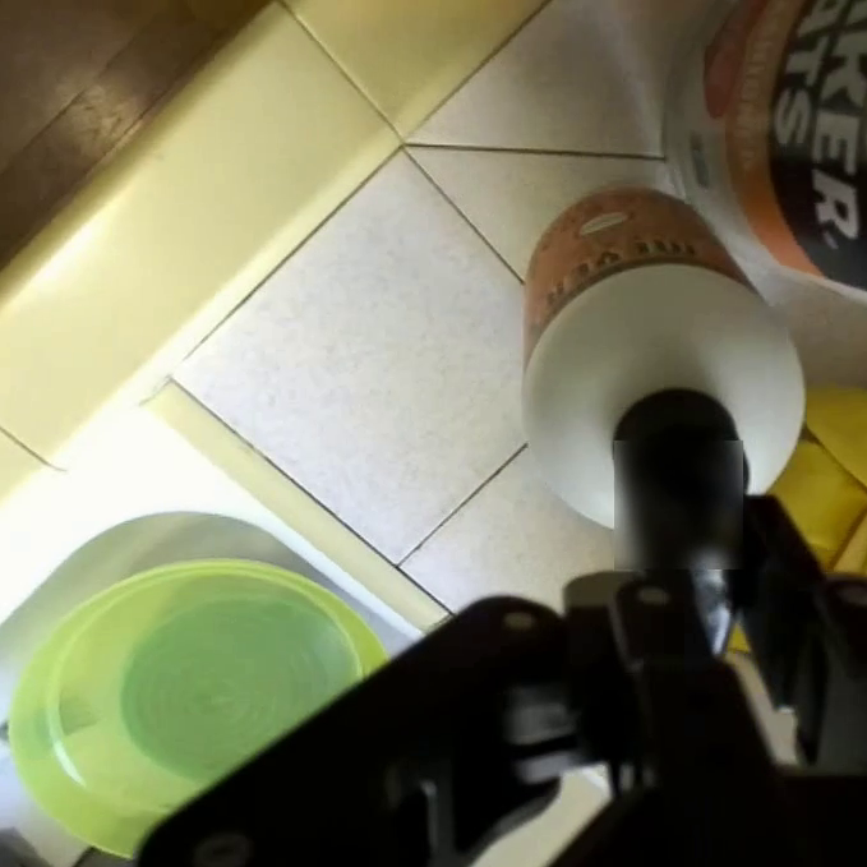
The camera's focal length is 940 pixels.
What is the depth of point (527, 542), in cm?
36.9
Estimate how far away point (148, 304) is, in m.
0.30
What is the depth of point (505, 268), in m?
0.33
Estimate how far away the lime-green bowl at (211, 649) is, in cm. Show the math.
True size ~ 16.6 cm
Edge pixels: (28, 790), (304, 579)
Size in pixels = sqrt((304 - 28)**2 + (790 - 579)**2) = 347 px
Distance = focal length * true size / size in pixels = 940 * 16.6 / 347 = 45.0 cm
